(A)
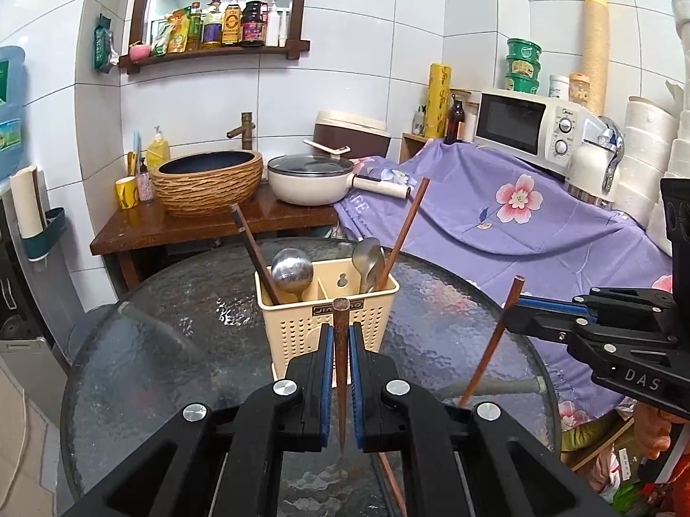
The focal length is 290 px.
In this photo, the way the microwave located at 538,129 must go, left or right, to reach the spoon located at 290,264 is left.
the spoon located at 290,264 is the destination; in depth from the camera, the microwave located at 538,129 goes closer
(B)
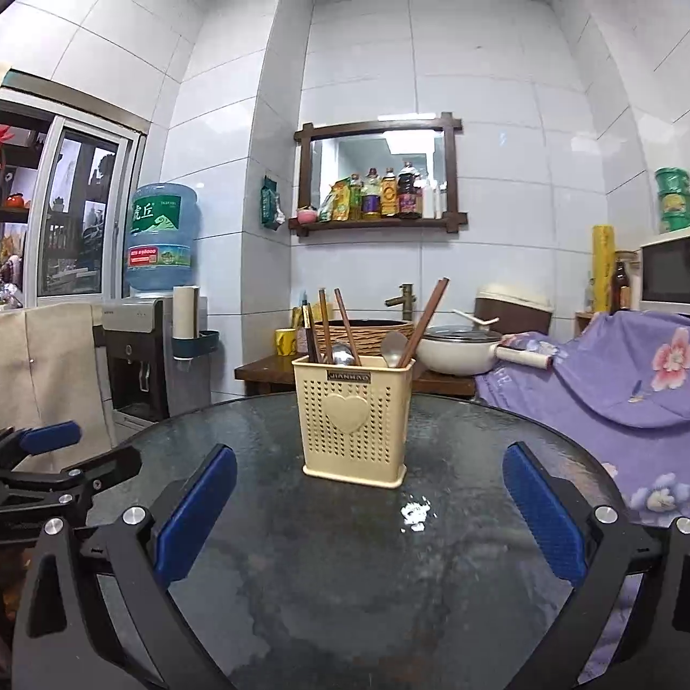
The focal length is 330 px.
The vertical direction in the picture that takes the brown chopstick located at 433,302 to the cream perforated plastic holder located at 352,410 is down.
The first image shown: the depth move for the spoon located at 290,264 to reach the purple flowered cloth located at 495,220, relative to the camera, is farther
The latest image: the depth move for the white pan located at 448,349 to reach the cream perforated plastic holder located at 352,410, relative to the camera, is closer
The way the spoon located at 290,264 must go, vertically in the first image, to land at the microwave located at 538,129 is up.
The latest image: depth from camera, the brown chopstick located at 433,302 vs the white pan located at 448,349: closer
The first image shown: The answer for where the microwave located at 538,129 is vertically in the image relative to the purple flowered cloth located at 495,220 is up.
